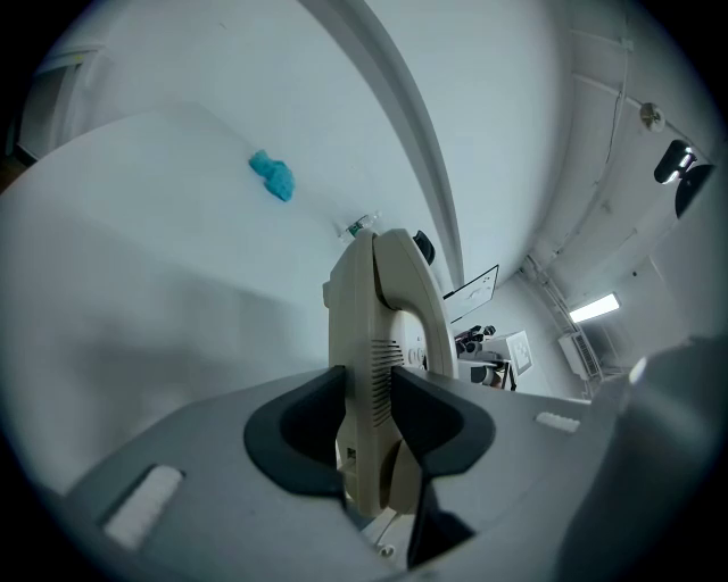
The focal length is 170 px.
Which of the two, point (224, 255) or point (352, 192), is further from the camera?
point (352, 192)

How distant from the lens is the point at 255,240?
1.107 ft

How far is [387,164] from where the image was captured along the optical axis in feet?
3.086

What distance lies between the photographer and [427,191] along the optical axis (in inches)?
47.52

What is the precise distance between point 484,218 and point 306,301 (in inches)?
75.13

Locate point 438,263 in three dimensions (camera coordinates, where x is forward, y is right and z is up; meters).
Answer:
(2.150, 0.949, 0.334)

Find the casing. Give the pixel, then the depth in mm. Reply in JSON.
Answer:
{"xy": [366, 375], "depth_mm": 107}

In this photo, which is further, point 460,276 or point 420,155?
point 460,276

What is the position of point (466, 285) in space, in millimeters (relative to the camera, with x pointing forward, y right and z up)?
(1771, 1130, 29)

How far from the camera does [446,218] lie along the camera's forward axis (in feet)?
4.929

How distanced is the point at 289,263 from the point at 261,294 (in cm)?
14.2

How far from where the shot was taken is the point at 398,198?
46.94 inches

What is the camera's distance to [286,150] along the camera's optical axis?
665 millimetres

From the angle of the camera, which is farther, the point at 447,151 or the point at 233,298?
the point at 447,151

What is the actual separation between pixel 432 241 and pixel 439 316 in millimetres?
1846

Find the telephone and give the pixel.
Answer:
(388, 283)

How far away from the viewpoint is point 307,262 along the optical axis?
18.99 inches

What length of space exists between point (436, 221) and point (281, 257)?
59.74 inches

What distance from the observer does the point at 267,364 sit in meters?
0.228
